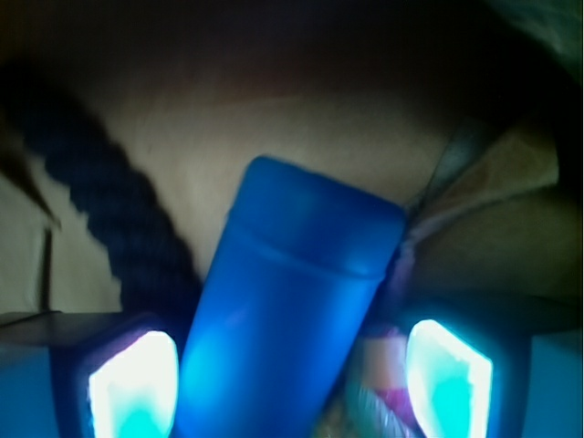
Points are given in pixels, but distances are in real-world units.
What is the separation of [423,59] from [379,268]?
0.056m

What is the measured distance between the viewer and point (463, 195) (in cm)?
7.3

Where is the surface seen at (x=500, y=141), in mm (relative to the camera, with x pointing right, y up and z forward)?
(55, 20, 70)

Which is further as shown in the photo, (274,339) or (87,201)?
(87,201)

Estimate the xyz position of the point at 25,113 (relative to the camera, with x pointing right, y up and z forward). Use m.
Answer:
(-0.081, 0.035, 0.089)

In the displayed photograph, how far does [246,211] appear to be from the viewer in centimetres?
7.1

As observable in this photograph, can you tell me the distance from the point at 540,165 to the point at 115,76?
0.118 meters

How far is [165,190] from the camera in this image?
87 mm

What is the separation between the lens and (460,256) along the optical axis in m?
0.078

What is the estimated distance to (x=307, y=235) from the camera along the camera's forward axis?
66mm

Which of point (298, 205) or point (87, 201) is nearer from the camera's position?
point (298, 205)

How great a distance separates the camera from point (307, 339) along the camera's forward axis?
6.8cm

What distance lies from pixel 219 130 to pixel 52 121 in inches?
2.14

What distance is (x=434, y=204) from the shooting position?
0.249ft

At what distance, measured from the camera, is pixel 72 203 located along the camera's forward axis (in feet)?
0.295

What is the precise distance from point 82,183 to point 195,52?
51 millimetres

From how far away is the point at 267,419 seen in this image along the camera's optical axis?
0.071 metres

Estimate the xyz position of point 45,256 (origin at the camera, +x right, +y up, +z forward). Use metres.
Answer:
(-0.076, -0.011, 0.094)

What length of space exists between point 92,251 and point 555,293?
0.440ft

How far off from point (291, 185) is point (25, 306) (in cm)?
10.2
